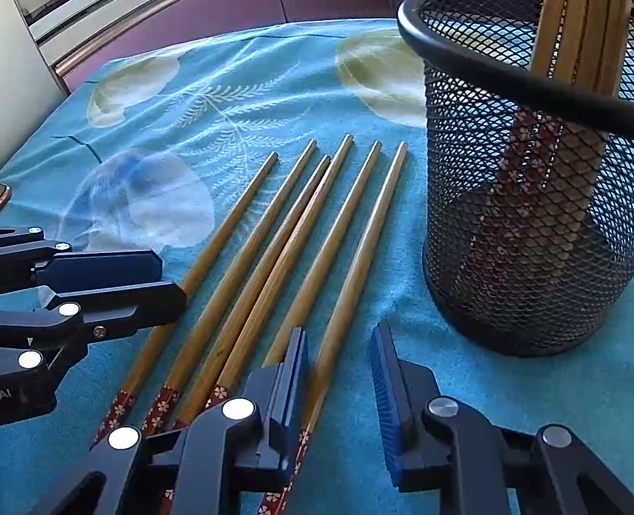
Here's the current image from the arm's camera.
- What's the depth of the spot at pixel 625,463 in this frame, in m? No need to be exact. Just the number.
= 0.08
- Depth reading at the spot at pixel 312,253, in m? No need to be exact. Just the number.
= 0.16
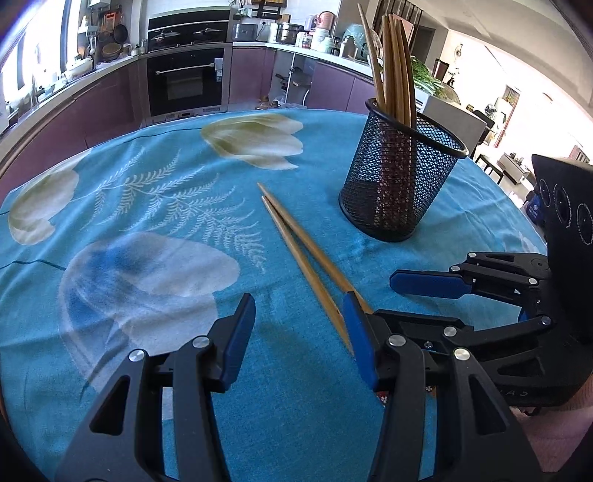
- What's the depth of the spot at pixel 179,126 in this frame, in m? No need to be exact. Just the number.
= 0.23
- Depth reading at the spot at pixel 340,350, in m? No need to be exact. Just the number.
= 0.12
